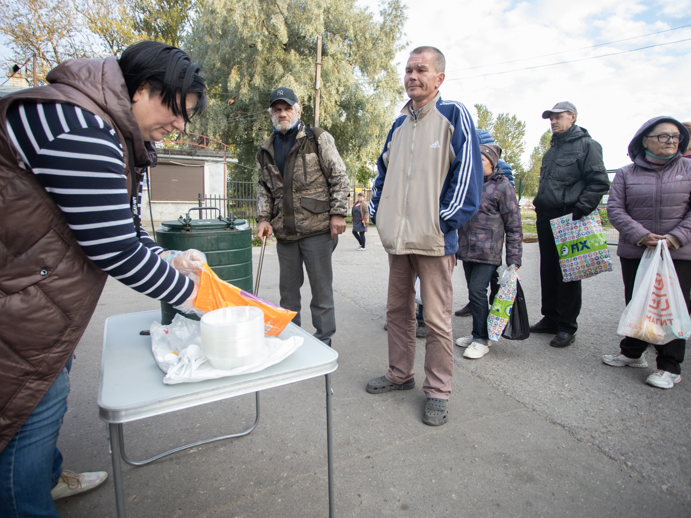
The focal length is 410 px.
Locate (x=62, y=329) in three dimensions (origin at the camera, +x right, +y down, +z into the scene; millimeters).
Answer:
(-775, 193, 1107)

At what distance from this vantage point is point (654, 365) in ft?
10.3

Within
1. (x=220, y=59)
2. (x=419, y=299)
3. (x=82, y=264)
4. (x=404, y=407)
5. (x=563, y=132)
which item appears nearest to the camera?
(x=82, y=264)

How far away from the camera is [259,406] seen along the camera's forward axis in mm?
2300

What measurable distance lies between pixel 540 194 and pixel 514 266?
2.90ft

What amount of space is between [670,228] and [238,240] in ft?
9.90

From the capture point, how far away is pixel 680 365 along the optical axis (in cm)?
300

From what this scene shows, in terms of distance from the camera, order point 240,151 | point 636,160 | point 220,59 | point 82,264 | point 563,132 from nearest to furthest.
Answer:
point 82,264 < point 636,160 < point 563,132 < point 220,59 < point 240,151

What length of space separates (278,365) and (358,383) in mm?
1699

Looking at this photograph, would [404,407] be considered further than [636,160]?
No

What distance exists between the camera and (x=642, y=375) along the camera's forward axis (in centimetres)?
295

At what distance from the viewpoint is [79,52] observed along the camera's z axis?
1634 centimetres

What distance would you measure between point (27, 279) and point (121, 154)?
0.40 metres

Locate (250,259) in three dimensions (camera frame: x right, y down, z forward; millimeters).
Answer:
(-719, 4, 3088)

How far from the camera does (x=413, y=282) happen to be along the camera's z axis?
8.58 feet

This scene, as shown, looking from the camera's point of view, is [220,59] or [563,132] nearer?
[563,132]

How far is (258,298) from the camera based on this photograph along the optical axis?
154 cm

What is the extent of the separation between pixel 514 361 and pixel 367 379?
122 cm

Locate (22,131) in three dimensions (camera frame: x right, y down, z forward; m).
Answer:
(-0.81, -0.32, 1.02)

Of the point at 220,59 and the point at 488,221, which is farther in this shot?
the point at 220,59

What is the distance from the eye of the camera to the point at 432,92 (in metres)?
2.36

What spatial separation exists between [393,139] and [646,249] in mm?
1960

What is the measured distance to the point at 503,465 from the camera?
2017mm
